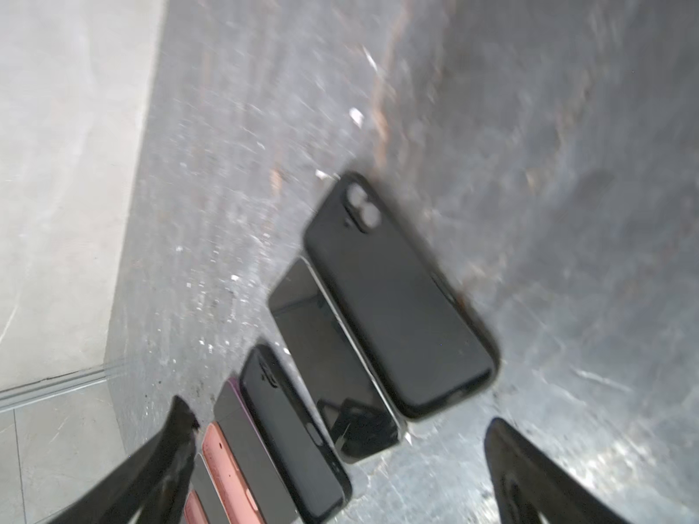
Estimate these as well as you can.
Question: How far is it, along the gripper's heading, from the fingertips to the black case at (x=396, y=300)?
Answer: Roughly 0.101 m.

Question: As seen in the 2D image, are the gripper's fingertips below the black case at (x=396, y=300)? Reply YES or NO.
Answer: YES.

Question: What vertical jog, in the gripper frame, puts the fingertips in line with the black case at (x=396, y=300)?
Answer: Down 0.021 m.

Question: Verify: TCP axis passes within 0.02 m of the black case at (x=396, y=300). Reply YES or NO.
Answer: NO

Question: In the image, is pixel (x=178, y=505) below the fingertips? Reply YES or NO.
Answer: YES.

